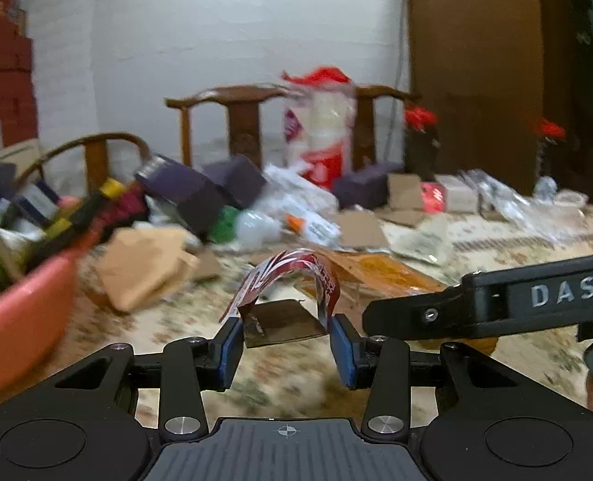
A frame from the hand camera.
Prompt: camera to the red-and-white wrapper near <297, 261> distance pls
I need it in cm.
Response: 14.2

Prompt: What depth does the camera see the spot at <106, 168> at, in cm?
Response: 128.4

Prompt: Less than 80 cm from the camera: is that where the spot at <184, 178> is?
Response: yep

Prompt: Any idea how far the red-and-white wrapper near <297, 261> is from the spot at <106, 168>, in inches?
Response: 56.3

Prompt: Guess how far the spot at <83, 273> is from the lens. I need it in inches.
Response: 15.2

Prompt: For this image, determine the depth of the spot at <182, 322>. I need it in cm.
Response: 30.5

